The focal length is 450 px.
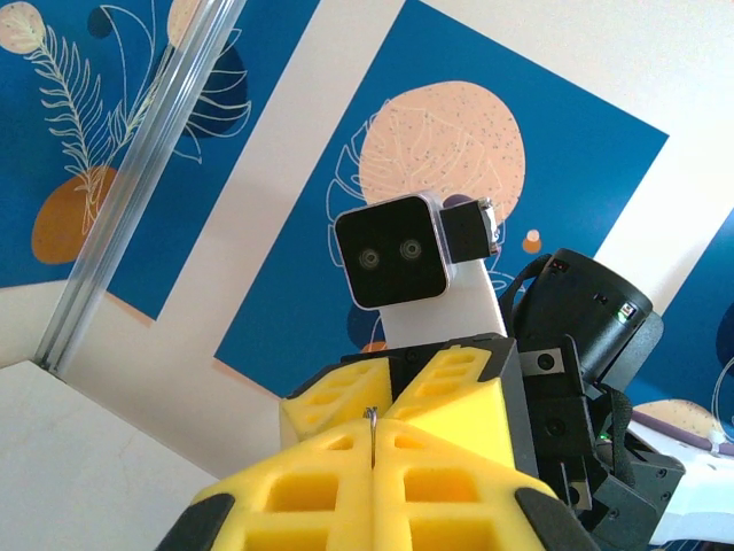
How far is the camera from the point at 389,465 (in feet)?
0.23

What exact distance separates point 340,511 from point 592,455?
0.420ft

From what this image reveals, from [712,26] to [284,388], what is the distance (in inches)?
31.03

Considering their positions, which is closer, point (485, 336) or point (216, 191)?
point (485, 336)

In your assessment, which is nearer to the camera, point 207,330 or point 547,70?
point 547,70

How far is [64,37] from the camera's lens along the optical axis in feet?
1.58

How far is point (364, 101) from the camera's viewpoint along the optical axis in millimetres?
659

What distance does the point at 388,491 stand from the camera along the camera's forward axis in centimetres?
6.4

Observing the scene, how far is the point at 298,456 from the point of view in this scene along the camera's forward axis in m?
0.07

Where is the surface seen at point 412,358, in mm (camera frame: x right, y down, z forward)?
(18, 33, 178)

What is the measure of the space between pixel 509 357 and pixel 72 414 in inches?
27.31

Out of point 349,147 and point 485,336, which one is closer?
point 485,336

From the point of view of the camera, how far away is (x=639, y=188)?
62.5cm

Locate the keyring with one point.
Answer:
(373, 418)

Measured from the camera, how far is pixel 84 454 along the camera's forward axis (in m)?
0.57

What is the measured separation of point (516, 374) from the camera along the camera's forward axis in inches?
5.26

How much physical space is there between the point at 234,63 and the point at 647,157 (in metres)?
0.61

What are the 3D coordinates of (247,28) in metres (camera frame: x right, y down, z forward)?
(-0.180, -0.369, 0.669)
